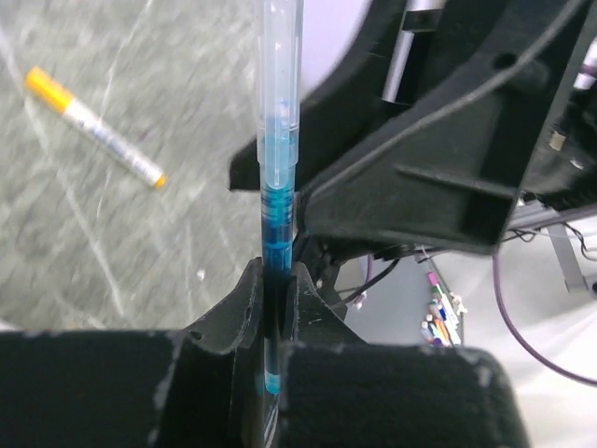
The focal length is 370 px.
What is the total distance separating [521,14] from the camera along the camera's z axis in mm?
118

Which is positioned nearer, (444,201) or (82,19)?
(444,201)

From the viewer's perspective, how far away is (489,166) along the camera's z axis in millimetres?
129

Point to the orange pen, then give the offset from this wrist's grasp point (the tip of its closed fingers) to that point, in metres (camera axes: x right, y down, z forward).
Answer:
(93, 126), offset (-0.158, -0.098, 0.142)

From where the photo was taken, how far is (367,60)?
155 mm

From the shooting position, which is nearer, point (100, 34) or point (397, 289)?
point (100, 34)

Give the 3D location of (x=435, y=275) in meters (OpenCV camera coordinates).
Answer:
(0.317, 0.113, 0.837)

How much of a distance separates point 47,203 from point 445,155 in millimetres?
261

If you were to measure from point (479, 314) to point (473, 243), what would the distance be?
1.00 meters

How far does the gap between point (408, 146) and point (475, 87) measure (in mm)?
28

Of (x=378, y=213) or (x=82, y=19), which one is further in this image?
(x=82, y=19)

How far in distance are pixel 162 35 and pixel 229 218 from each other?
21.4 cm

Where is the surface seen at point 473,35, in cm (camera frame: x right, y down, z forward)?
(7.0, -7.5, 14.3)

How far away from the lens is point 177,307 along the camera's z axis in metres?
0.31

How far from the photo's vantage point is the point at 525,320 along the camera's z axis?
0.98 metres

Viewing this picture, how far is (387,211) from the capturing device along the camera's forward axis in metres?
0.12

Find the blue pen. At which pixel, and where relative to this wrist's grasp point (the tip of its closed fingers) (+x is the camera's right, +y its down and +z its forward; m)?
[278,167], offset (0.001, -0.033, -0.054)

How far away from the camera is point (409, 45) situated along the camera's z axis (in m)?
0.16

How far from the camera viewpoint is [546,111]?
0.390 ft
